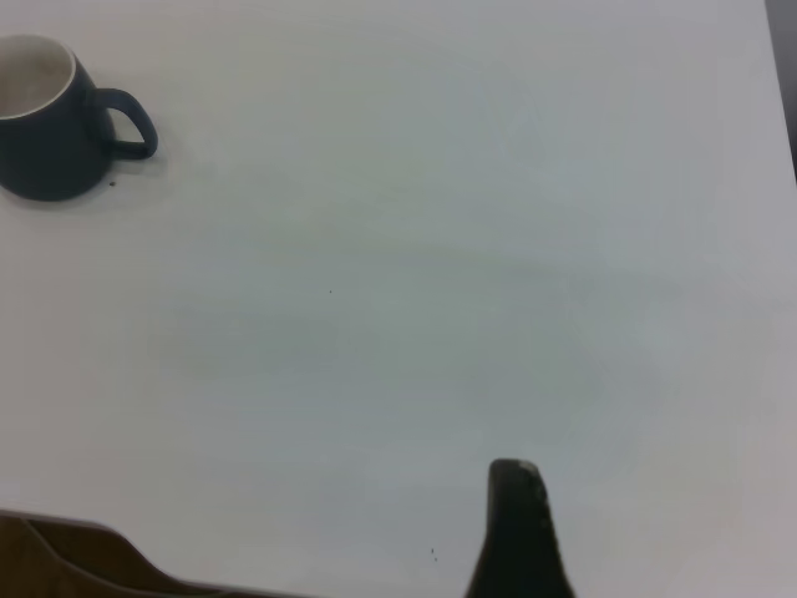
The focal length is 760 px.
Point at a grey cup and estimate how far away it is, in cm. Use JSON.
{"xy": [44, 118], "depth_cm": 49.4}
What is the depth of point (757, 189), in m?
0.58
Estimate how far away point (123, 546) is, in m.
0.45
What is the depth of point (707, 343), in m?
0.52
